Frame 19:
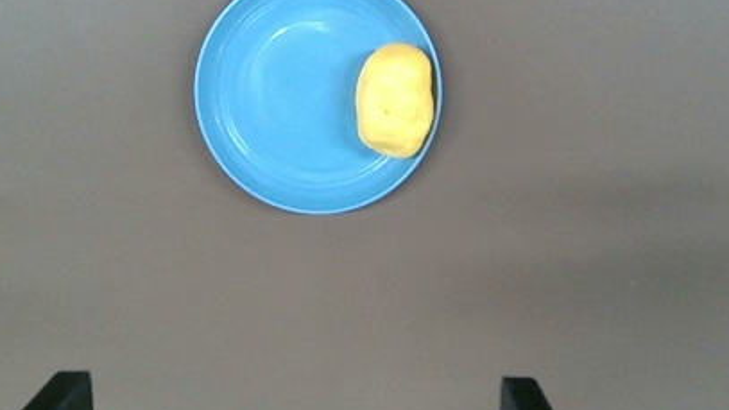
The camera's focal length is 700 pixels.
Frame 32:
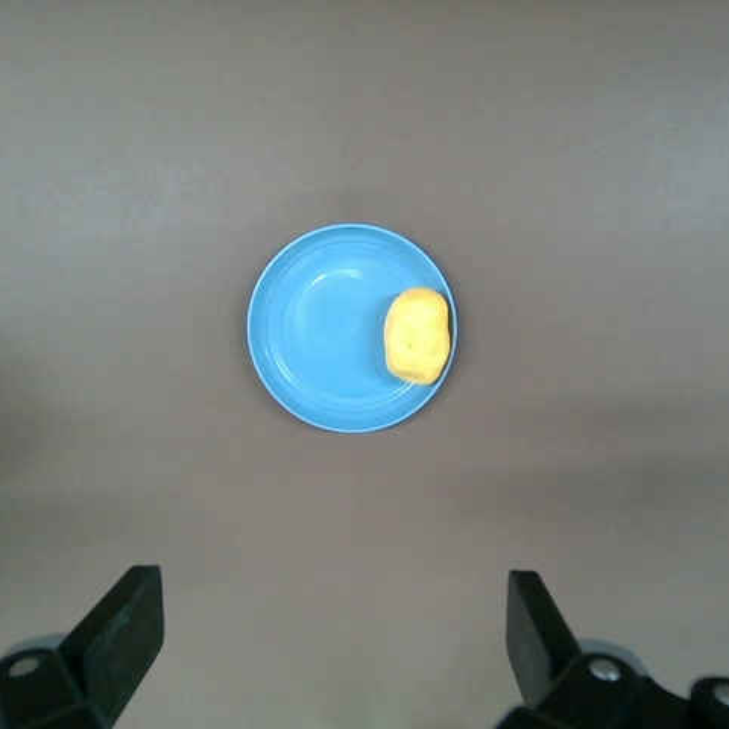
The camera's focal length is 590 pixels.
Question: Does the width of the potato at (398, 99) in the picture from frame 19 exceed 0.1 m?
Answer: No

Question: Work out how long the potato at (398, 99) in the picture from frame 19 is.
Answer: Roughly 0.088 m

